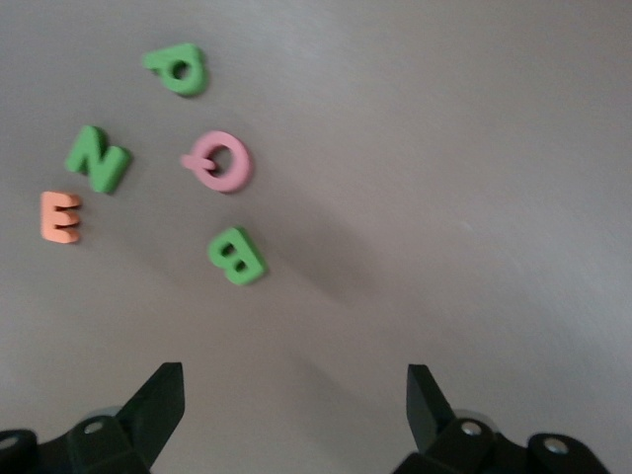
Please give the horizontal and the vertical move that line up the jaws with the orange letter @ [55, 219]. A rough figure will do. Answer in a sentence.
Slide 6 inches left and 3 inches up.

What forward distance along the tool axis separates the fingertips from the orange letter @ [55, 219]? A rough figure will do. Tell me briefly.
Roughly 3 inches ahead of the tips.

How far forward is the small green foam letter @ [233, 252], measured from the fingertips along where the gripper points? A rough figure will do. Tell me briefly.
About 3 inches along the axis.

does the gripper need to shift left to line up with the small green foam letter @ [233, 252]
Reply YES or NO.
YES

